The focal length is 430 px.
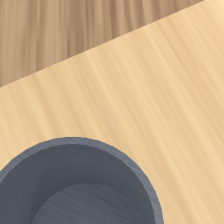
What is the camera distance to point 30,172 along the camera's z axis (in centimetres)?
18.6

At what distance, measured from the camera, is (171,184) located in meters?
0.240

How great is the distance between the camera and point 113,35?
0.276 m

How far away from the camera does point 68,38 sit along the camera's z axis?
10.90 inches

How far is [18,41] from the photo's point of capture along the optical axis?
0.912 feet

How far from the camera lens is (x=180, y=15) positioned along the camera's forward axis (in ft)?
0.914

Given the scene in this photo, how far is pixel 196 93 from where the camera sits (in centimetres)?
25.8
